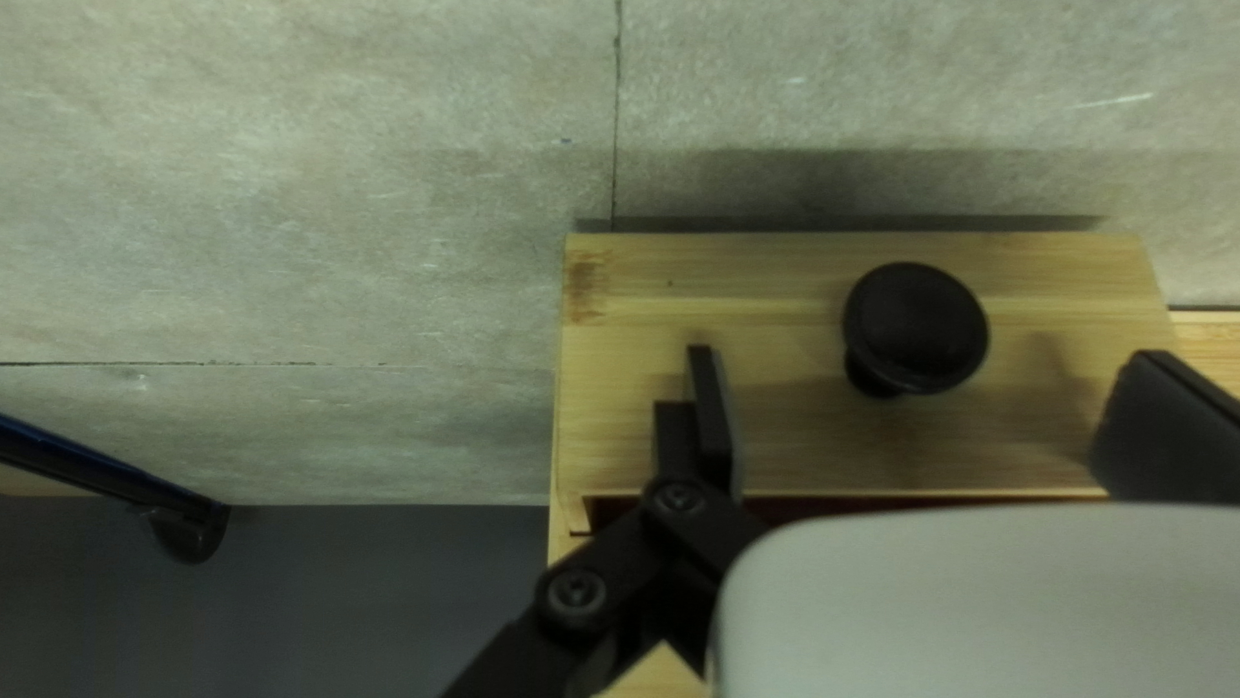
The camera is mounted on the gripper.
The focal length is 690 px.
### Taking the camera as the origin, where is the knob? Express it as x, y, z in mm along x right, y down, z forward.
(69, -6, 159)

